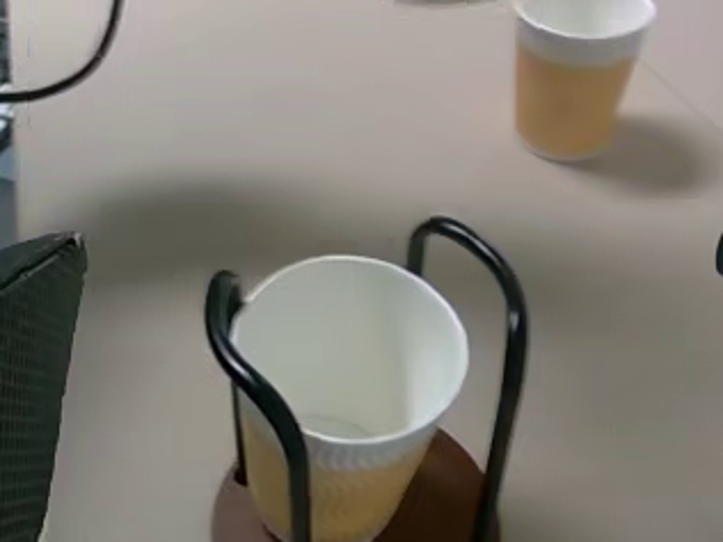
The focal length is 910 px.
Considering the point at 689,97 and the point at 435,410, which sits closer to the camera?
the point at 435,410

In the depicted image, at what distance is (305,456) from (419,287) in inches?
2.72

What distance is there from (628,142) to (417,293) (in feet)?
0.897

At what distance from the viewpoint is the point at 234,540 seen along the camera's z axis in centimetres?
33.0

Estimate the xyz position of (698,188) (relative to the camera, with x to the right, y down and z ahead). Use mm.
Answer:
(178, -44, 489)

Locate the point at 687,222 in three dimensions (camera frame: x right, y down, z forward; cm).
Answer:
(16.4, -2.5, 47.0)

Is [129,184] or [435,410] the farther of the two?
[129,184]

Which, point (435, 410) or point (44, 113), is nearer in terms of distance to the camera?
point (435, 410)

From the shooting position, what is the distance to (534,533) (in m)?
0.340

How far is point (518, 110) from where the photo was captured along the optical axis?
0.504 m

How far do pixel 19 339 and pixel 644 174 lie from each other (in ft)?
1.496

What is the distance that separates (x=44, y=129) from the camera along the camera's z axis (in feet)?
1.670

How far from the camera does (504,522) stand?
1.125ft

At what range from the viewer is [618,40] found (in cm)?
44.3

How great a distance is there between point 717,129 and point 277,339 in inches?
13.42

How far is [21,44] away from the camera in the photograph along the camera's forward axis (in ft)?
1.888

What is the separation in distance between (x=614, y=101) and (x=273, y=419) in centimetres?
31.4

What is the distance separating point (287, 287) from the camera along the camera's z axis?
290 mm

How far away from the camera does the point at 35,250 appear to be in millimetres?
90

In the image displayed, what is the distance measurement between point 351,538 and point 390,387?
1.93 inches

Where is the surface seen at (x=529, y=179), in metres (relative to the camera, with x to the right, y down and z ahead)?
(0.089, -0.049, 0.490)
